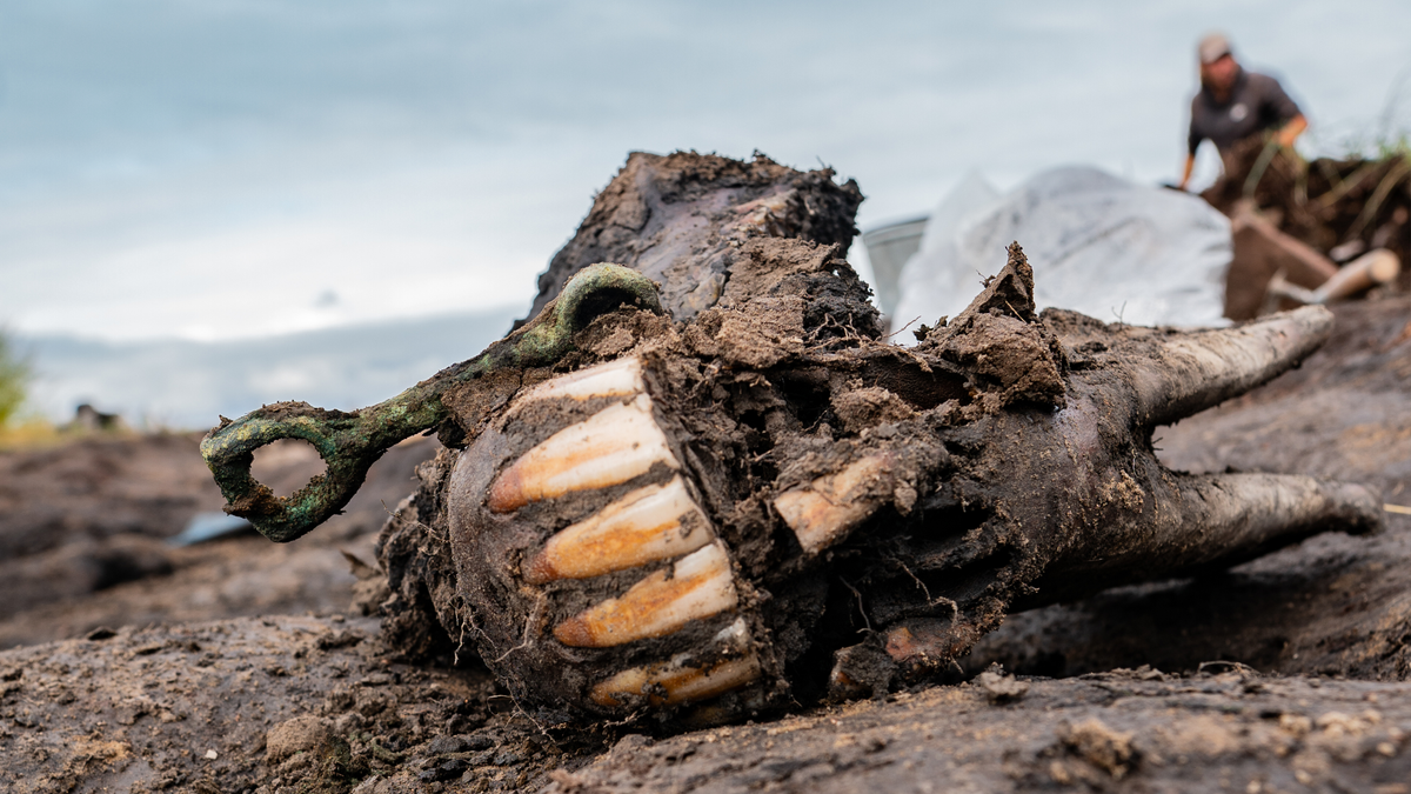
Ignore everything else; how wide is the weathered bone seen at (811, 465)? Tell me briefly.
roughly 10.2 cm
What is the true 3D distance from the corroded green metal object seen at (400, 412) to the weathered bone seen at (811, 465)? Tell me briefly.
9.0 cm
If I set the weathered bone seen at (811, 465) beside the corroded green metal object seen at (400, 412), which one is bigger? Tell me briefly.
The weathered bone, by longest dimension.
